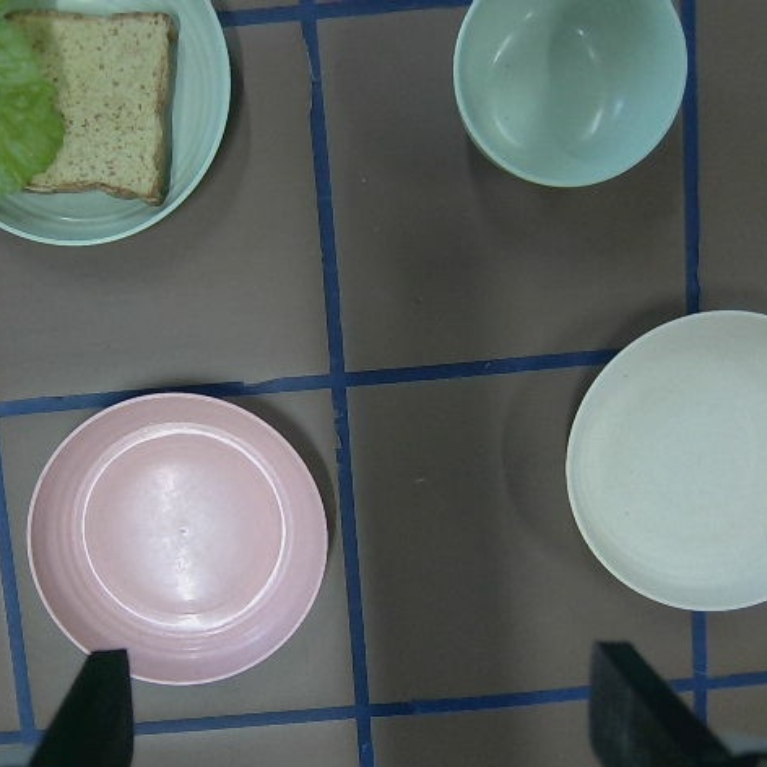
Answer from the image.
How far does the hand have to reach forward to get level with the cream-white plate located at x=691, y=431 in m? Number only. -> 0.355
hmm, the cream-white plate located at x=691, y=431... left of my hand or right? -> right
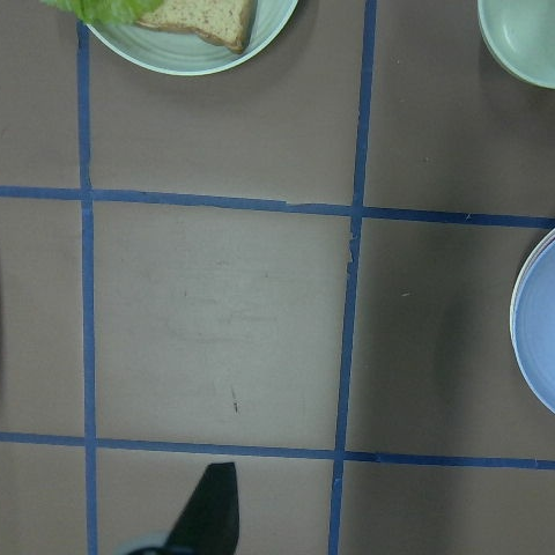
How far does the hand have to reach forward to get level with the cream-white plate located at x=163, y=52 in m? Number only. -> 0.317
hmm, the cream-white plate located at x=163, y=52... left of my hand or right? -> left
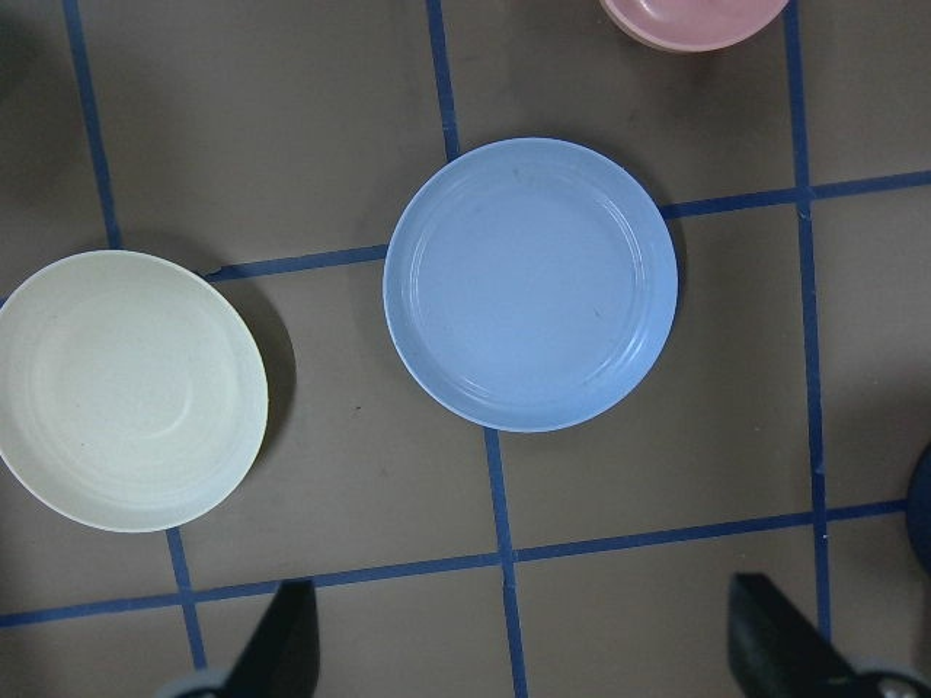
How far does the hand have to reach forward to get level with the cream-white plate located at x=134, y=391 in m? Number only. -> 0.333
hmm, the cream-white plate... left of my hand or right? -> left
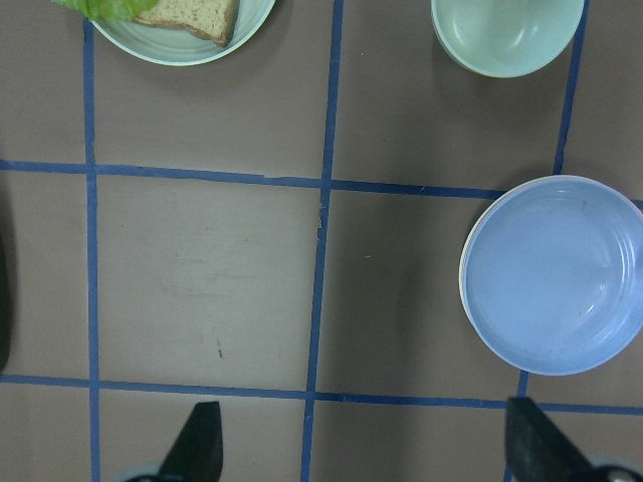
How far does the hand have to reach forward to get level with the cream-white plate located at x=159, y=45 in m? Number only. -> 0.317
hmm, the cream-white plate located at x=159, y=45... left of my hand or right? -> left
